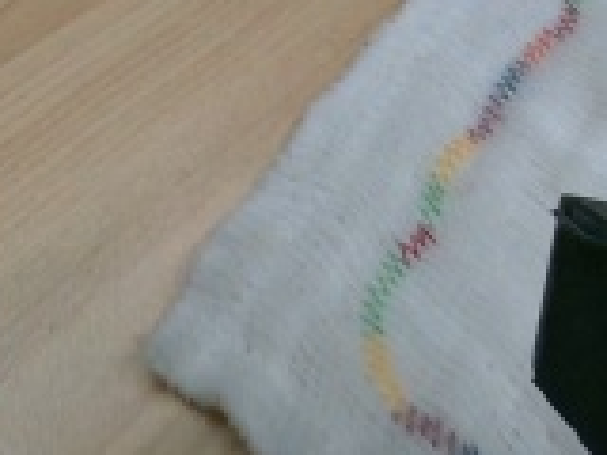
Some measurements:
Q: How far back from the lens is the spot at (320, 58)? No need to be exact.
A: 0.18 m from the camera.
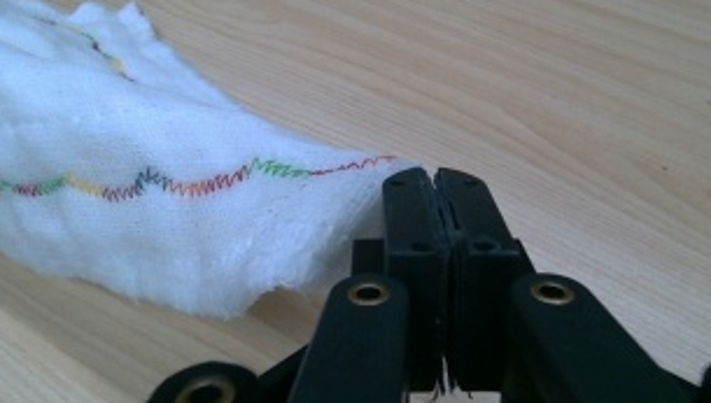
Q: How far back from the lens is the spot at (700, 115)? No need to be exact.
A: 0.23 m from the camera.
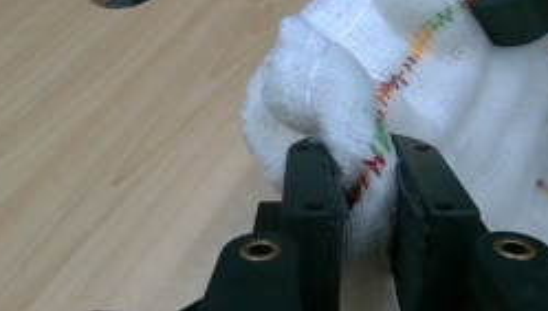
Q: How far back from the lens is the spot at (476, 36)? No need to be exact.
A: 0.12 m from the camera.
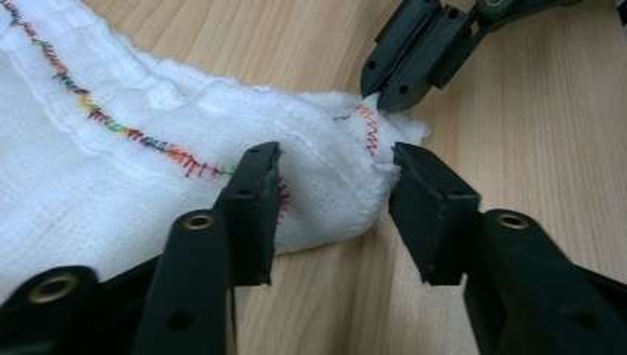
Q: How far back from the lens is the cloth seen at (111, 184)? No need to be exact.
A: 0.10 m from the camera.
